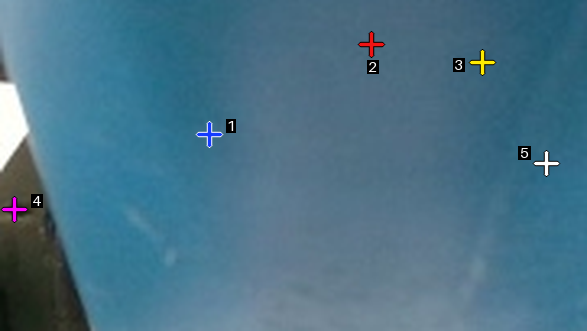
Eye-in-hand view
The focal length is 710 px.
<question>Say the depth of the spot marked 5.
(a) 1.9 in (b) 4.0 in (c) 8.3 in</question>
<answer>(a)</answer>
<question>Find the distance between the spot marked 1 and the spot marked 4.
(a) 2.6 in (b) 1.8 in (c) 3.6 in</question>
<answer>(b)</answer>
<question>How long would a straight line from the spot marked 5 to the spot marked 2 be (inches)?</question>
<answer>0.6 in.</answer>
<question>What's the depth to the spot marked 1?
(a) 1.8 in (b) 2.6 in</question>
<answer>(a)</answer>
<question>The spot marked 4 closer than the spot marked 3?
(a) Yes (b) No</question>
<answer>(b)</answer>
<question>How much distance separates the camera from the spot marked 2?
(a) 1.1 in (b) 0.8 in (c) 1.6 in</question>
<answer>(c)</answer>
